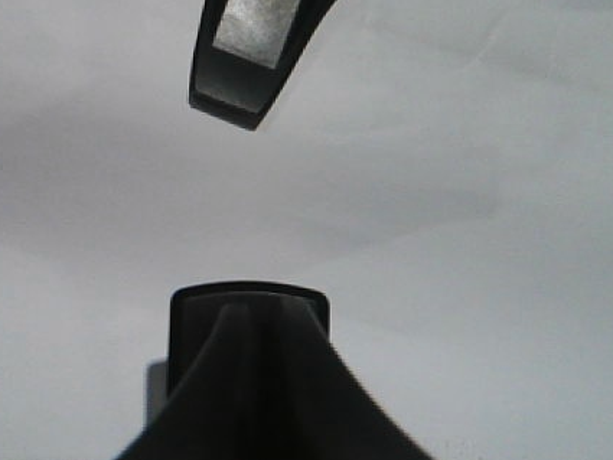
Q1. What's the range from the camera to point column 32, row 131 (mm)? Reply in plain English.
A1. The z-distance from the camera to point column 32, row 131 is 232mm.

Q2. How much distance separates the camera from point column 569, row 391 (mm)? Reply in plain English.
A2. The z-distance from the camera to point column 569, row 391 is 232mm.

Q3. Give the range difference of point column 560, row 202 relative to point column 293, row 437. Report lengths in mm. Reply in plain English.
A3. Compared with point column 293, row 437, point column 560, row 202 is farther from the lens by 178mm.

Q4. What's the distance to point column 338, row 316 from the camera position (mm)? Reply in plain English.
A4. Point column 338, row 316 sits 222mm from the camera.

